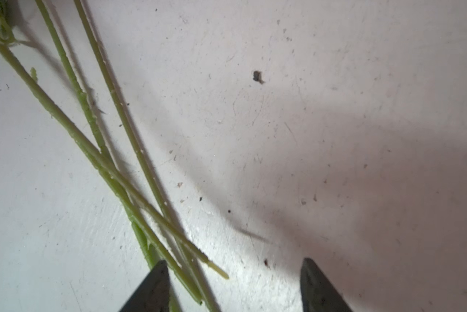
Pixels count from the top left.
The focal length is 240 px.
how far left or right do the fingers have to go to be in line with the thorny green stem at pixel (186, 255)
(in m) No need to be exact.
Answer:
Left 0.03m.
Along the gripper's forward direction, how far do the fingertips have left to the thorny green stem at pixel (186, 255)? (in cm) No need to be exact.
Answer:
Approximately 4cm.
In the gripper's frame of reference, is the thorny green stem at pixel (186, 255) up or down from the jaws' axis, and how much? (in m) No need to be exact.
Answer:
Down 0.04m.
